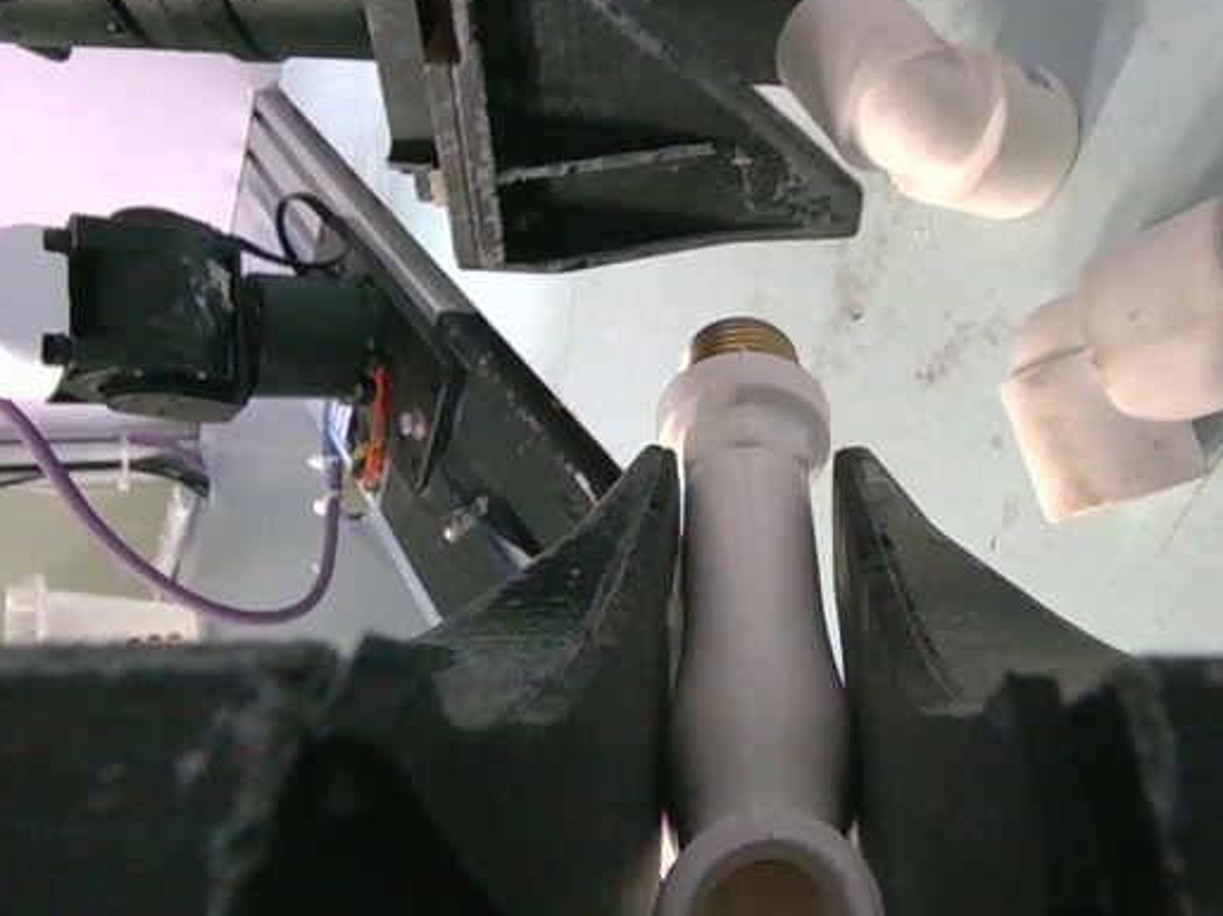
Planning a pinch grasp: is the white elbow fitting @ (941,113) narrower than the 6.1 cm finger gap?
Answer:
Yes
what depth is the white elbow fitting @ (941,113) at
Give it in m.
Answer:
Around 0.211 m
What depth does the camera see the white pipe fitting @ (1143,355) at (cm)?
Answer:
Around 18.6 cm
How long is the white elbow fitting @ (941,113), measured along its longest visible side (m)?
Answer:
Around 0.073 m
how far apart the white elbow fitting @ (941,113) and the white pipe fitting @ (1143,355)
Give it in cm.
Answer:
Around 6.5 cm
